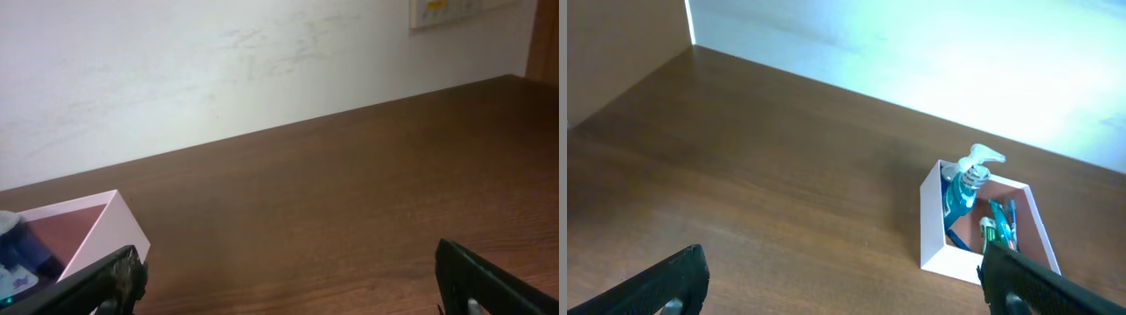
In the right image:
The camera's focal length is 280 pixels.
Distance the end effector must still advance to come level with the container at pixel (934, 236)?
11.8in.
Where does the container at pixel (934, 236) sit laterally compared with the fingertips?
5.8in to the right.
